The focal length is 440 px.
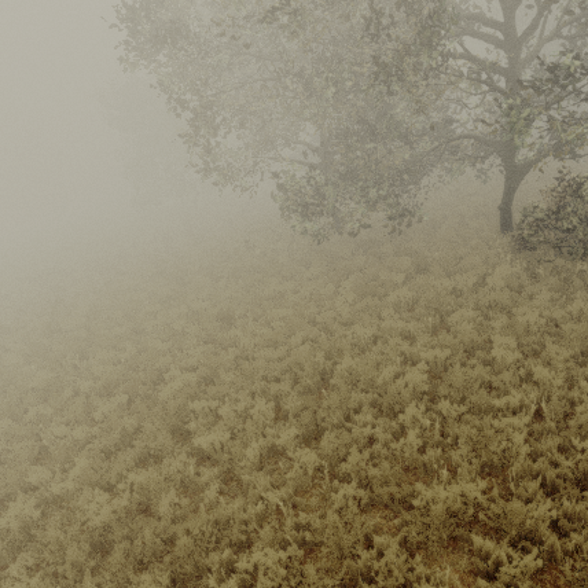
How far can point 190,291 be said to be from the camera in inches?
699

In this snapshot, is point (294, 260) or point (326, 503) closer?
point (326, 503)

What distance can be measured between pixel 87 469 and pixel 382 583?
537cm

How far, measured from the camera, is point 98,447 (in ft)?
28.8

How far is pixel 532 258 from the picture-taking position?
12089 mm

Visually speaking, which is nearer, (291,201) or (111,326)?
(111,326)

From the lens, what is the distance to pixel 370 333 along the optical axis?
412 inches

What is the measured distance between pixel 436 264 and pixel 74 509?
11342mm

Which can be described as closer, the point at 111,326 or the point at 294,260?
the point at 111,326

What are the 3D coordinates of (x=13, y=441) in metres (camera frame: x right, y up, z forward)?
(-5.90, -3.16, 9.69)

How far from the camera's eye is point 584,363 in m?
7.89

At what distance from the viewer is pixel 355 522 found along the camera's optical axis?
5.69m

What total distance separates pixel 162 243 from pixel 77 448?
22.8 meters

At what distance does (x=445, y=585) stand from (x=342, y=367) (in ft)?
15.5

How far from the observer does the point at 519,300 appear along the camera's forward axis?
33.9 ft

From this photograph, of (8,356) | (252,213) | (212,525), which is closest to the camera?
(212,525)

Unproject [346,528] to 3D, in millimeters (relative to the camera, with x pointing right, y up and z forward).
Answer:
(685, -3008, 5385)

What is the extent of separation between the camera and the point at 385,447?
22.7ft

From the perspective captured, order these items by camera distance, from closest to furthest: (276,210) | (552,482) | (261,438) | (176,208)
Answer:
(552,482) → (261,438) → (276,210) → (176,208)

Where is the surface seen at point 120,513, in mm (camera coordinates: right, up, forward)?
(-2613, -3340, 6705)

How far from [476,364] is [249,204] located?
3393 centimetres
